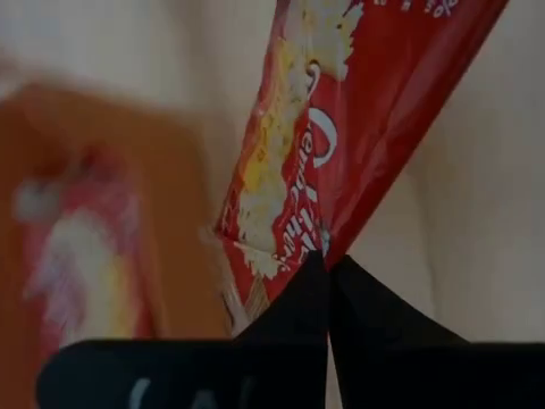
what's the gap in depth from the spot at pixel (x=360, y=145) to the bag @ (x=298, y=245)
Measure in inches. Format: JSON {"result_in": 1.2}
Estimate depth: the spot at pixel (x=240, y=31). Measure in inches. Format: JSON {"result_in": 8.8}
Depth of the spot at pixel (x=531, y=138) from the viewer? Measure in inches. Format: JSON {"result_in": 6.5}
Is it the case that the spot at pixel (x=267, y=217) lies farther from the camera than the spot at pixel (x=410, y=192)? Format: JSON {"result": false}
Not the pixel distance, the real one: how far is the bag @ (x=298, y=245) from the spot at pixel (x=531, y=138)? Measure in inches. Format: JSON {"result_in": 5.2}
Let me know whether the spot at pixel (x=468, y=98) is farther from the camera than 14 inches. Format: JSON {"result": false}
